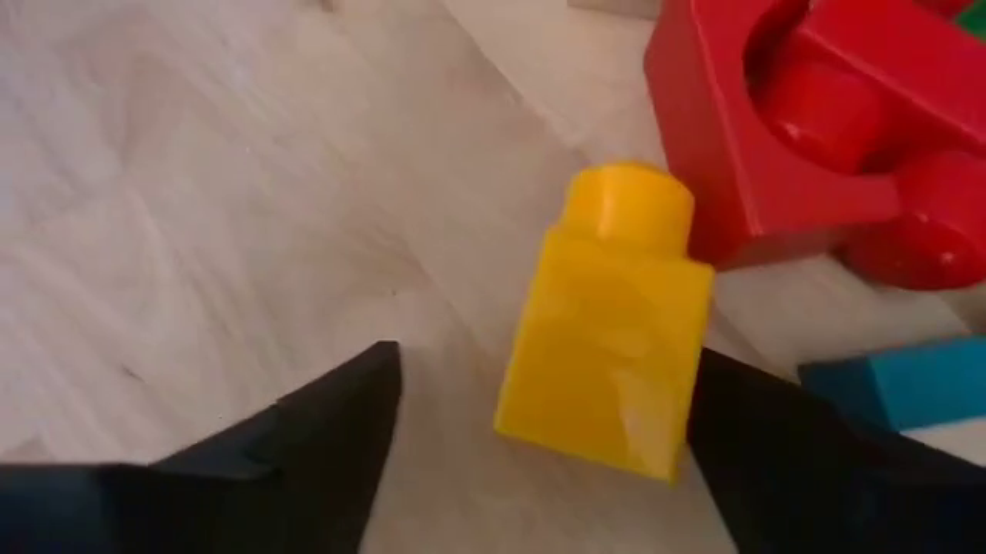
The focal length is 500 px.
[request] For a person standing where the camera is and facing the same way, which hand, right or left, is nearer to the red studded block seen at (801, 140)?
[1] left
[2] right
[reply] [2] right
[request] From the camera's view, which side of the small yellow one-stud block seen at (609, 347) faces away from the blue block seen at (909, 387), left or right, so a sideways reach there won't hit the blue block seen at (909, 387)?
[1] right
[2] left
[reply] [2] left
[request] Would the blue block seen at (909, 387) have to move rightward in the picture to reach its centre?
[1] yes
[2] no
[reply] [2] no
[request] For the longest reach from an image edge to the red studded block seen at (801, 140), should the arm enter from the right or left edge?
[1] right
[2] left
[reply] [2] left
